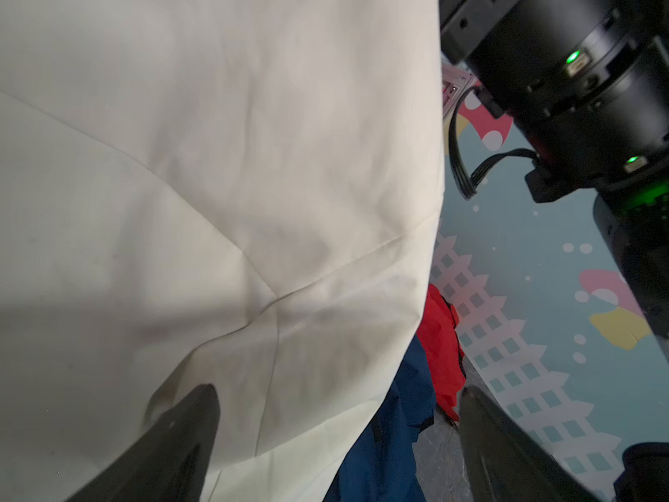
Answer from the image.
Input: Give me the range from the camera to the cream cloth at (148,173). (Unit: inches) Format: JSON
Output: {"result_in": 4}
Input: So how far is the spot at pixel (506,252) from the cream cloth at (148,173) in inches? Format: JSON
Output: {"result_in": 28}
Input: From the camera's point of view, is the spot at pixel (238,45) or the spot at pixel (506,215) farther away? Format: JSON
Output: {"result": "spot at pixel (506,215)"}
Input: What's farther from the viewpoint: the spot at pixel (610,340) or the spot at pixel (379,195)? Format: JSON
Output: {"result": "spot at pixel (610,340)"}
Input: Which of the spot at pixel (452,303) and the spot at pixel (506,252) is at the greater distance from the camera? Format: JSON
Output: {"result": "spot at pixel (452,303)"}
Input: Find the depth of the spot at pixel (24,196). (Unit: inches) Format: JSON
Output: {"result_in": 4}
